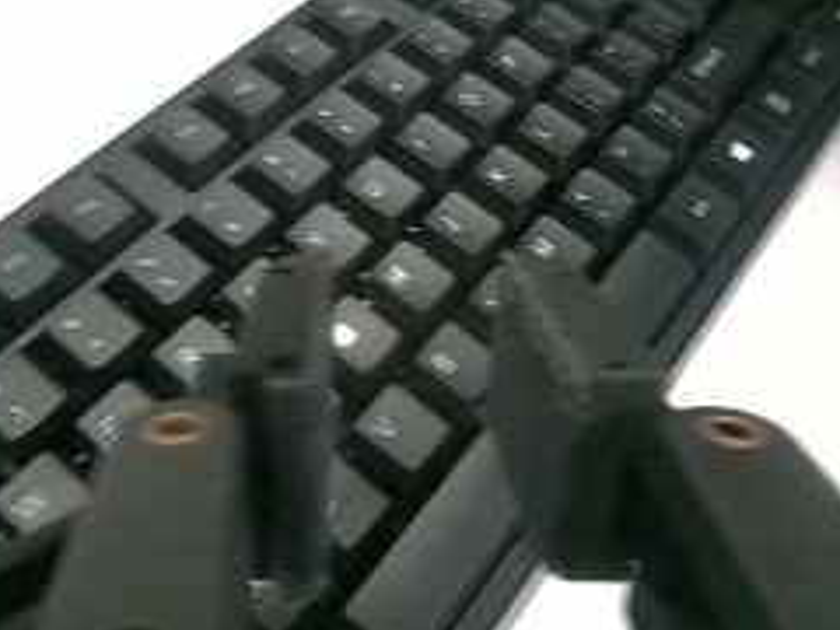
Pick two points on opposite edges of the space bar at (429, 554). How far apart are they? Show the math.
True size ≈ 1.6 cm
Endpoints: (403, 535), (476, 590)
Apparent size = √((476 − 403)² + (590 − 535)²) = 91 px
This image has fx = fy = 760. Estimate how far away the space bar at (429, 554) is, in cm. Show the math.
Depth = focal length × true size / apparent size = 760 × 1.6 / 91 = 13.4 cm
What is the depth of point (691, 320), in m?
0.168
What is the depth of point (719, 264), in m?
0.176
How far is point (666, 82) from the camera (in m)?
0.195
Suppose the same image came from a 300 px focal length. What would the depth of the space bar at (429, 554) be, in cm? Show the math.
Depth = focal length × true size / apparent size = 300 × 1.6 / 91 = 5.3 cm
